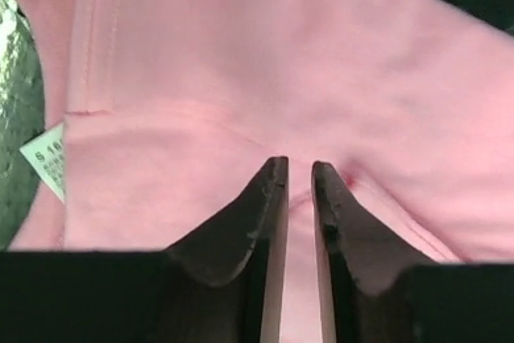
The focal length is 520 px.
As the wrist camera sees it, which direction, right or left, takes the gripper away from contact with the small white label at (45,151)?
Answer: Right
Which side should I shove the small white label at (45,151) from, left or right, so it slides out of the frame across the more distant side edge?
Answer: Left
